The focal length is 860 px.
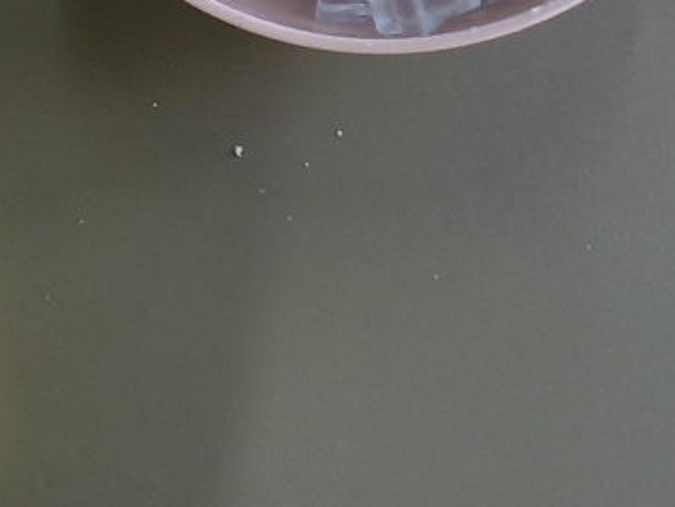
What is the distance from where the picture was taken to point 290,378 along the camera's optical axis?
0.327 metres

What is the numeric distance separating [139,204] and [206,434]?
9.0cm

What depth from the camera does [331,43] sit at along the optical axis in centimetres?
21.5

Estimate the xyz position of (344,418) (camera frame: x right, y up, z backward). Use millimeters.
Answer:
(2, -61, -328)

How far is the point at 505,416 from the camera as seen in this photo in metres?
0.327

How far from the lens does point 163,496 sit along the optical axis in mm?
333

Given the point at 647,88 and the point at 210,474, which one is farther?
the point at 210,474

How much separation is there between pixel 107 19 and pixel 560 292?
19.4cm

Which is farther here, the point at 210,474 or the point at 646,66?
the point at 210,474

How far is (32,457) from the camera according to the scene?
332 millimetres

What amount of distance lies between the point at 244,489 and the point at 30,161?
0.482 feet

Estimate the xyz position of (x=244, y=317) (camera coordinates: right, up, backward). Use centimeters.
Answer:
(-3.5, -2.4, -32.4)

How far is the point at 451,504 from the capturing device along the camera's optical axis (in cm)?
33.2

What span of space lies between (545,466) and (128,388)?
157mm

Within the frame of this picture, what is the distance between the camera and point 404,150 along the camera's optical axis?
1.035 feet

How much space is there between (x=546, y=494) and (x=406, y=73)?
162 mm

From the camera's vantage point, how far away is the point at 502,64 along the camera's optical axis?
0.311m

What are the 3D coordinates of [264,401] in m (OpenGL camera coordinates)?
(-0.027, -0.055, -0.328)

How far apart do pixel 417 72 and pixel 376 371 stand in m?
0.111

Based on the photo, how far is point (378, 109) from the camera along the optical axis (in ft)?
1.029
